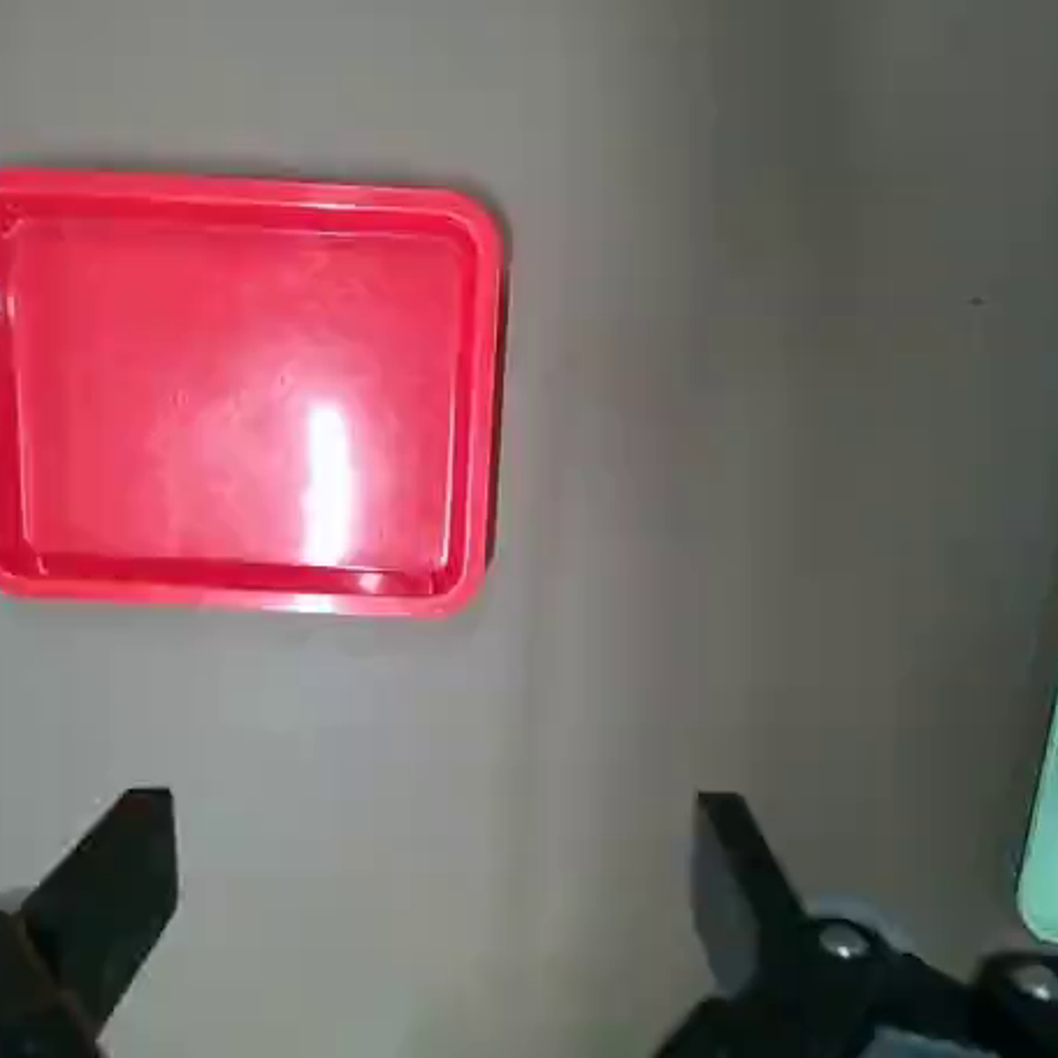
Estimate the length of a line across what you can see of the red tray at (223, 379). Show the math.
Actual size ≈ 25.9 cm
Edges: (209, 601), (230, 179)
Size in pixels = √((230 − 209)² + (601 − 179)²) = 423 px
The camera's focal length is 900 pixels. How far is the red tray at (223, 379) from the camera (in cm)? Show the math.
Distance from the camera = focal length × actual size / size in pixels = 900 × 25.9 / 423 = 55.1 cm
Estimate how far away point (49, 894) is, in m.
0.109
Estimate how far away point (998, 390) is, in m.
0.584
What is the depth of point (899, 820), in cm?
63.8
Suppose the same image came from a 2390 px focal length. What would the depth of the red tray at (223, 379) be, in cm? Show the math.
Distance from the camera = focal length × actual size / size in pixels = 2390 × 25.9 / 423 = 146.3 cm
